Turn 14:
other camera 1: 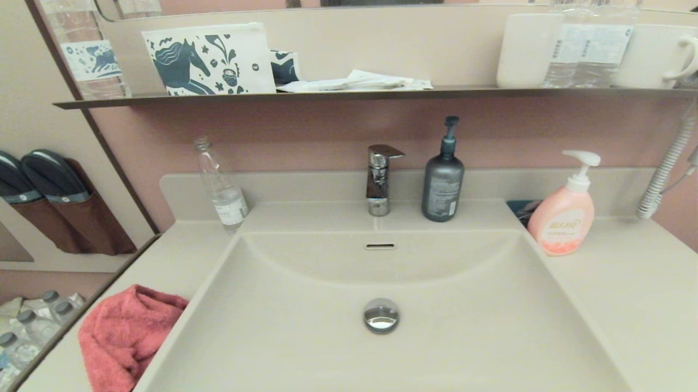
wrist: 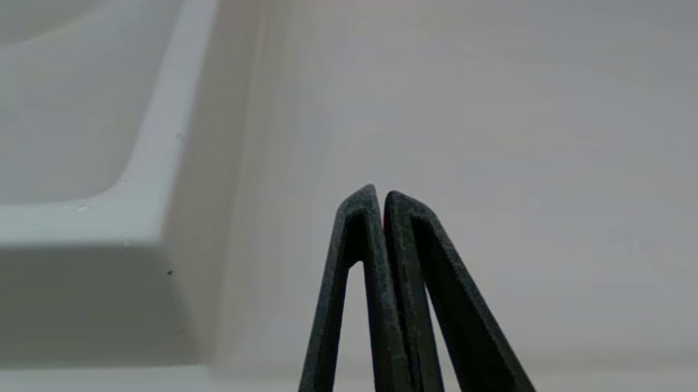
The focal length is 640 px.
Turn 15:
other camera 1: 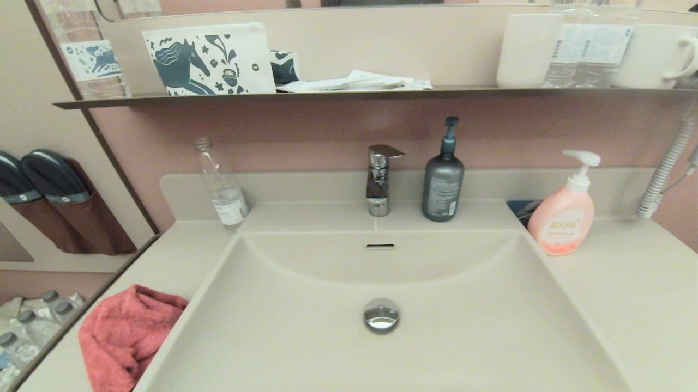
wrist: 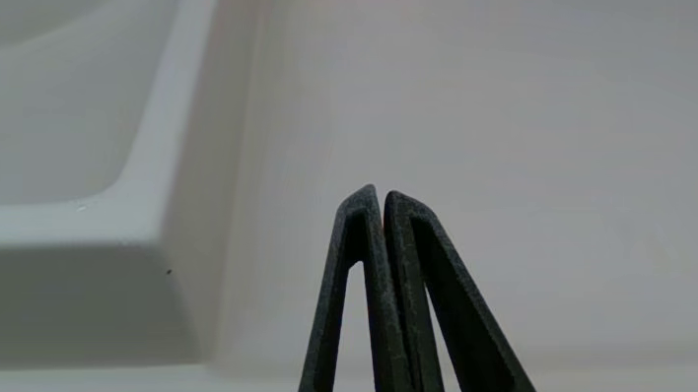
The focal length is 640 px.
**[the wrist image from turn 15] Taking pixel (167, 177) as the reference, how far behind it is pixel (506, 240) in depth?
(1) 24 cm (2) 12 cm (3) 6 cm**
3

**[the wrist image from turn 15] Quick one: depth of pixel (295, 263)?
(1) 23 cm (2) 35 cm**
1

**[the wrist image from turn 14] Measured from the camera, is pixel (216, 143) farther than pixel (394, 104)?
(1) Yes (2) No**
2

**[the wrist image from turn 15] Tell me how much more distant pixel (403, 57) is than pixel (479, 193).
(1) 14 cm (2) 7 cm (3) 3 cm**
2

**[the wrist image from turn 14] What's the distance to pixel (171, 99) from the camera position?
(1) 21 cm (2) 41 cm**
1

